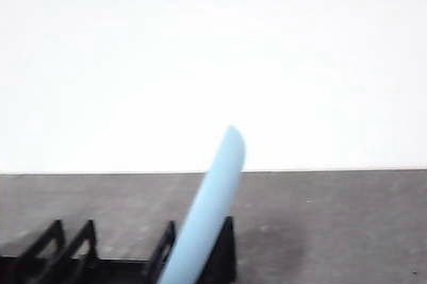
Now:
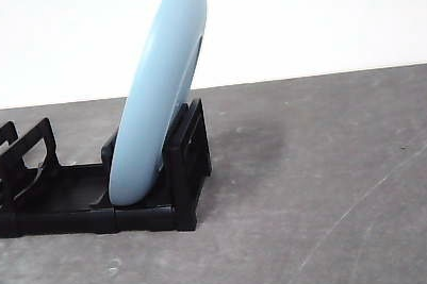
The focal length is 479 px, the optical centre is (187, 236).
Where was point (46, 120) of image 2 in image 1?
[90, 222]
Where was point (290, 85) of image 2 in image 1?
[312, 180]
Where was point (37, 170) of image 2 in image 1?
[78, 262]
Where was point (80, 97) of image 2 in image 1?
[115, 169]
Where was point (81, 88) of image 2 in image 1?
[116, 162]
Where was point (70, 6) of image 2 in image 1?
[113, 92]
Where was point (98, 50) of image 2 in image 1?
[135, 131]
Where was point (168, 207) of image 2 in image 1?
out of view
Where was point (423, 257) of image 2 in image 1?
out of view
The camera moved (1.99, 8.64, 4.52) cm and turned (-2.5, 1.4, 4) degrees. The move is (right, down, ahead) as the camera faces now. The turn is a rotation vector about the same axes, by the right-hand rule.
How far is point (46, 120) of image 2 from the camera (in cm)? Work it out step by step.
In image 1: (90, 222)
Lens distortion: small
Without the rotation = (90, 222) rotated by (2.5, -1.4, -4) degrees = (76, 208)
Parallax in y = 208 − 120 = 88 px
Pixels from centre = 208 − 236 = -28 px
Depth = (focal length × move down − pixels from centre × move ahead) / parallax = (479 × 8.64 − (-28) × 4.52) / 88 = (4138.56 − (-126.56)) / 88 = 4265.12 / 88 = 48.5 cm
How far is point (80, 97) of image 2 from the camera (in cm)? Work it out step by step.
In image 1: (115, 169)
Lens distortion: small
Without the rotation = (115, 169) rotated by (2.5, -1.4, -4) degrees = (97, 153)
Parallax in y = 153 − 97 = 56 px
Pixels from centre = 153 − 236 = -83 px
Depth = (focal length × move down − pixels from centre × move ahead) / parallax = (479 × 8.64 − (-83) × 4.52) / 56 = (4138.56 − (-375.16)) / 56 = 4513.72 / 56 = 80.6 cm
